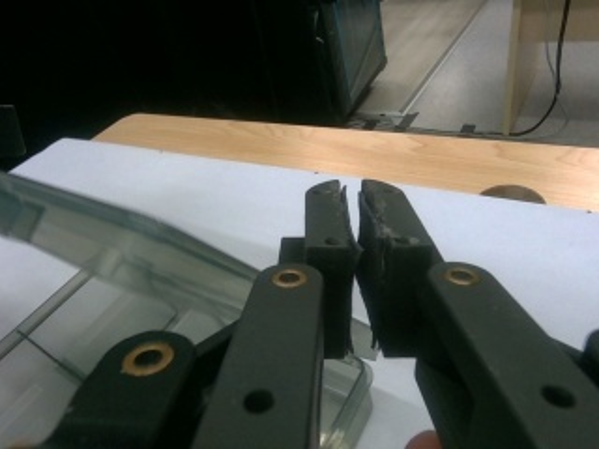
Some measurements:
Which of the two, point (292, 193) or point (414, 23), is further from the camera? Point (414, 23).
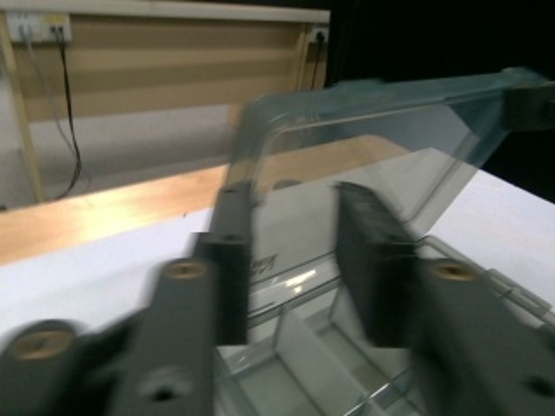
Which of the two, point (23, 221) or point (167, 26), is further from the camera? Point (167, 26).
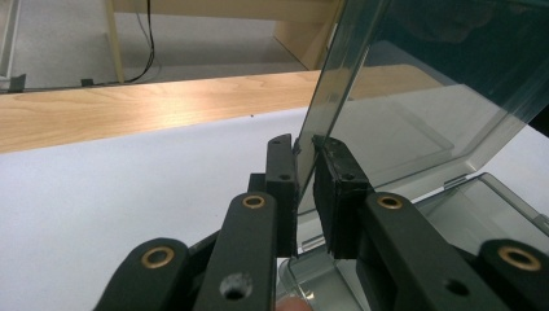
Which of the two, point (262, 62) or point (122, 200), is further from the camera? Point (262, 62).
